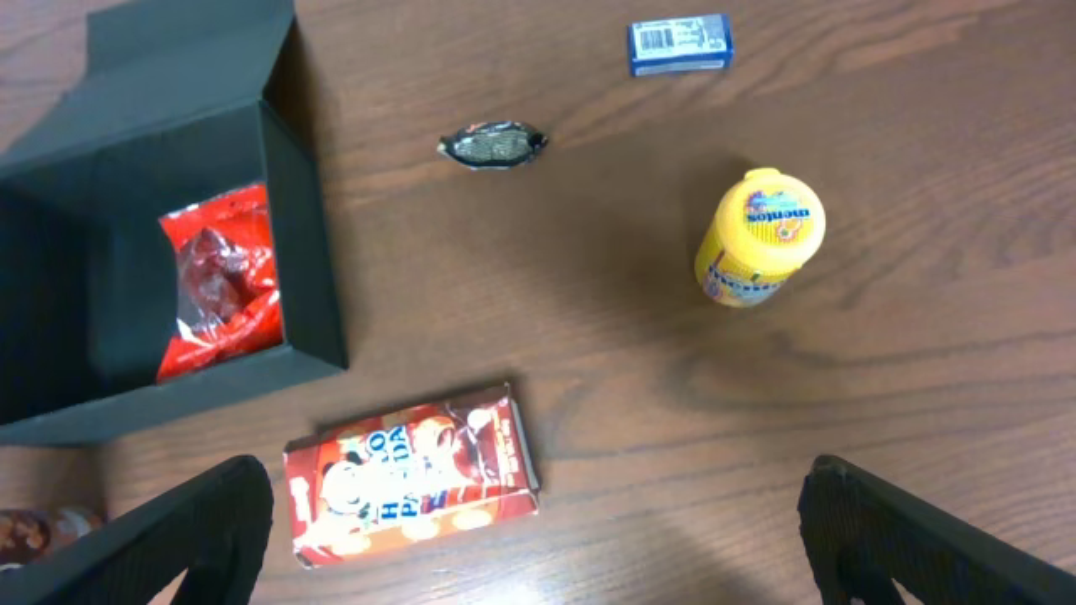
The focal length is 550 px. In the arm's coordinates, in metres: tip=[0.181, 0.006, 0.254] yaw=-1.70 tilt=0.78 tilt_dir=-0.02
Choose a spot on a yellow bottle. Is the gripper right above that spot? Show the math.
Yellow bottle: pixel (767, 227)
Going straight down, the gripper lands at: (579, 495)
Error right in the picture ≈ 0.106 m
Error up in the picture ≈ 0.136 m
Picture right, in the arm's axes = (cos(yaw), sin(yaw)) = (cos(-1.70), sin(-1.70)) = (-0.129, -0.992)
Picture up, in the arm's axes = (-sin(yaw), cos(yaw)) = (0.992, -0.129)
Move = error right × picture right + error up × picture up = 0.106 × (-0.129, -0.992) + 0.136 × (0.992, -0.129) = (0.121, -0.123) m
Goal = tip + move = (0.181, 0.006) + (0.121, -0.123) = (0.302, -0.117) m
Length of the move = √(0.121² + (-0.123)²) = 0.173 m
Lined up (within 0.02 m)? 0.173 ≥ 0.02, so no
